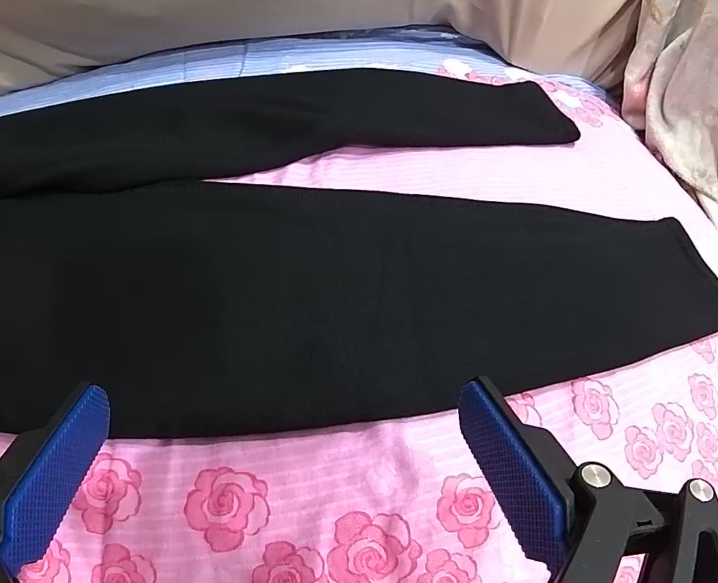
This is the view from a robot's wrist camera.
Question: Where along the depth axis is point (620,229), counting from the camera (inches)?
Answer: 12.6 in.

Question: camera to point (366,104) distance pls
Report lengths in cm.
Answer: 37.3 cm.

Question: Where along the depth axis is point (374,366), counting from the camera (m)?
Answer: 0.215 m.

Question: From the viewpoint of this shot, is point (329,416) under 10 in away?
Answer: Yes.

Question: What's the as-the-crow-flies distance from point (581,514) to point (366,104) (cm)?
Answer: 37.1 cm.

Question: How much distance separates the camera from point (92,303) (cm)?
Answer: 21.2 cm.

